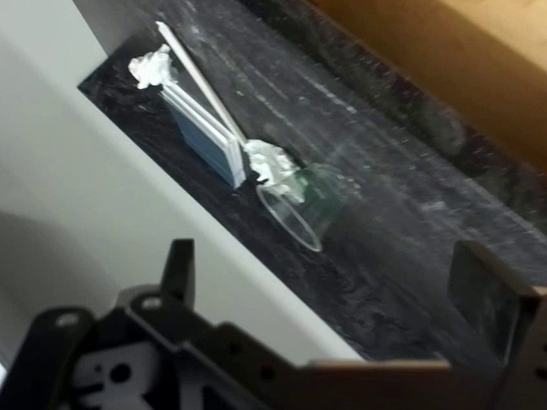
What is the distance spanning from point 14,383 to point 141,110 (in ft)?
3.325

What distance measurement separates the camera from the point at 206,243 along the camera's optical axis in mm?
963

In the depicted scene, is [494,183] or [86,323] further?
[494,183]

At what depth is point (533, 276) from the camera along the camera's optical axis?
398mm

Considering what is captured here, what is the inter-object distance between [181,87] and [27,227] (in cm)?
52.1

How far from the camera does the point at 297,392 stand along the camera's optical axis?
79 mm

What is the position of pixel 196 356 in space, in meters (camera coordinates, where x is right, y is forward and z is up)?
(-0.015, 0.089, -0.029)

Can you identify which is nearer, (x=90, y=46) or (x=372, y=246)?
(x=372, y=246)

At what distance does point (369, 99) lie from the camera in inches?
14.66

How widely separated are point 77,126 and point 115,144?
0.336 ft

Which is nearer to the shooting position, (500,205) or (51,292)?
(500,205)

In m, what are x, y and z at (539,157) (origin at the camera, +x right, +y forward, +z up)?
(0.278, 0.527, 0.050)

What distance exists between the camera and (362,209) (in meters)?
0.568

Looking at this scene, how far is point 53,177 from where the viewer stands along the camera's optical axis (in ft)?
3.320

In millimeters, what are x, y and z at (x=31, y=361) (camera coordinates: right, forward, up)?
(-48, 90, -31)

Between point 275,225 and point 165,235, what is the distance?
0.754ft

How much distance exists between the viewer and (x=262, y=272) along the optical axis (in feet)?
3.097

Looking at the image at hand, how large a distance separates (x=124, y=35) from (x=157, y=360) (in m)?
0.748

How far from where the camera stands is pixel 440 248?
0.490 meters

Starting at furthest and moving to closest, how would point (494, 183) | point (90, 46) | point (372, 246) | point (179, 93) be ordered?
1. point (90, 46)
2. point (179, 93)
3. point (372, 246)
4. point (494, 183)

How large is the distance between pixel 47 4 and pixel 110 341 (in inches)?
50.07

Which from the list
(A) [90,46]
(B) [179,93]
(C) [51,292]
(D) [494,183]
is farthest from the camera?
(A) [90,46]

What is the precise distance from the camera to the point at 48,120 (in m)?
1.050
